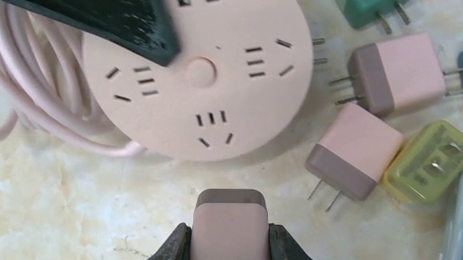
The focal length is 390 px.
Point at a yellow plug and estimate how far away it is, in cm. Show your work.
Location: (436, 154)
Opposite edges: (406, 144), (450, 183)
Size in pixels = √((450 − 406)² + (183 − 144)²) = 59 px
Real size ≈ 2.9 cm
Distance from the camera = focal length × real size / size in pixels = 390 × 2.9 / 59 = 19.2 cm
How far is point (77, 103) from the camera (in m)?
0.254
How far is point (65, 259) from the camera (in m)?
0.265
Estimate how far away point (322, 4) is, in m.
0.256
